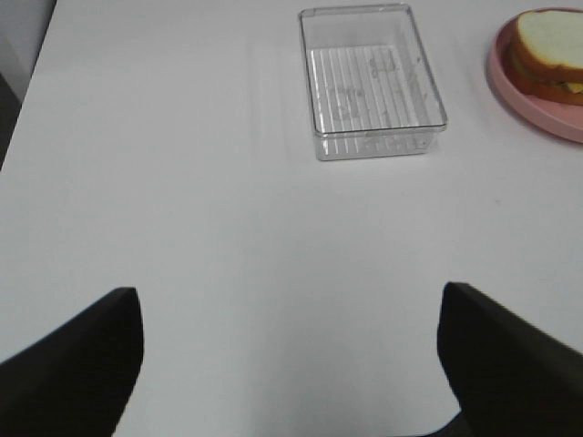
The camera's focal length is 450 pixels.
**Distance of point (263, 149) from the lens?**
Roughly 48.9 cm

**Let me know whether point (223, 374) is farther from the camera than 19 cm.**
Yes

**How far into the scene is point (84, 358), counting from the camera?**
Roughly 8.9 cm

